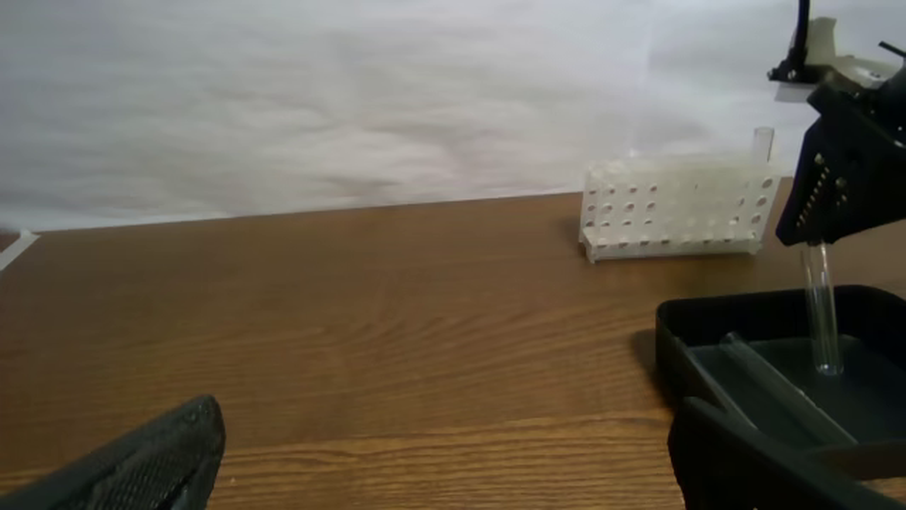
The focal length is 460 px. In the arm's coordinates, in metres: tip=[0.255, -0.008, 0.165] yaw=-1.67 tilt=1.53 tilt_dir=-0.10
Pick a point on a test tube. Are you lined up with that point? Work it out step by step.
Test tube: at (818, 289)
Spot straight below the gripper: below the image
Gap right in the image ≈ 0.262 m
Gap up in the image ≈ 0.219 m
Image right, in the arm's axes = (cos(yaw), sin(yaw)) = (cos(-1.67), sin(-1.67)) = (-0.099, -0.995)
Image up, in the arm's axes = (-sin(yaw), cos(yaw)) = (0.995, -0.099)
Move = gap right × image right + gap up × image up = 0.262 × (-0.099, -0.995) + 0.219 × (0.995, -0.099) = (0.192, -0.282) m
New position = tip + move = (0.255, -0.008) + (0.192, -0.282) = (0.447, -0.290) m
Distance to move = √(0.192² + (-0.282)²) = 0.341 m
Lined up (within 0.02 m)? 0.341 ≥ 0.02, so no
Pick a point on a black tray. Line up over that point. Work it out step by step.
Black tray: at (859, 397)
Spot straight below the gripper: below the image
Gap right in the image ≈ 0.271 m
Gap up in the image ≈ 0.167 m
Image right, in the arm's axes = (cos(yaw), sin(yaw)) = (cos(-1.67), sin(-1.67)) = (-0.099, -0.995)
Image up, in the arm's axes = (-sin(yaw), cos(yaw)) = (0.995, -0.099)
Move = gap right × image right + gap up × image up = 0.271 × (-0.099, -0.995) + 0.167 × (0.995, -0.099) = (0.139, -0.286) m
New position = tip + move = (0.255, -0.008) + (0.139, -0.286) = (0.394, -0.294) m
Distance to move = √(0.139² + (-0.286)²) = 0.318 m
Already lined up (within 0.02 m)? 0.318 ≥ 0.02, so no
